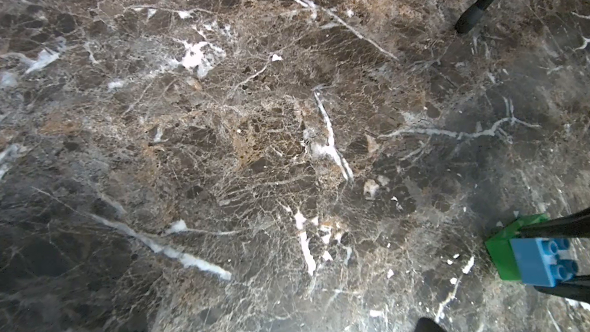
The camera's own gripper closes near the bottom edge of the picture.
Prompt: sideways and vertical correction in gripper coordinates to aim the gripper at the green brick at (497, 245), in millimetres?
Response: Move the gripper 185 millimeters right and 80 millimeters down.

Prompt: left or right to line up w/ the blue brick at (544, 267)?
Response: For the blue brick at (544, 267), it's right.

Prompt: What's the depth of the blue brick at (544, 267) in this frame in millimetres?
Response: Roughly 211 millimeters.

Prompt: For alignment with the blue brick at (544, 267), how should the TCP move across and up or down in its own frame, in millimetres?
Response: The in-plane displacement from the gripper axis to the blue brick at (544, 267) amounts to 192 millimeters right and 69 millimeters down.

